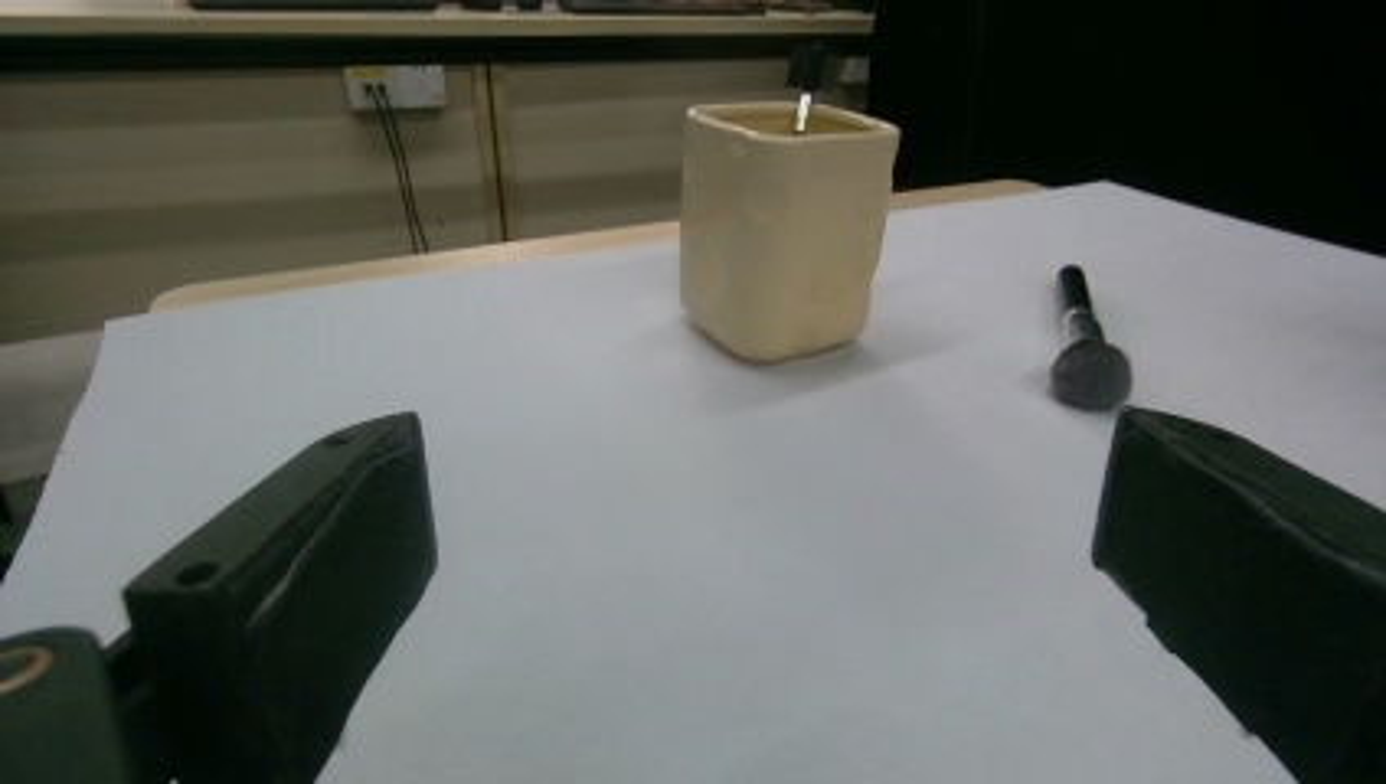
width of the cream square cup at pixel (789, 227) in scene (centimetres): 9.6
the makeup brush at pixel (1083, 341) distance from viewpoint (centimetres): 33.2
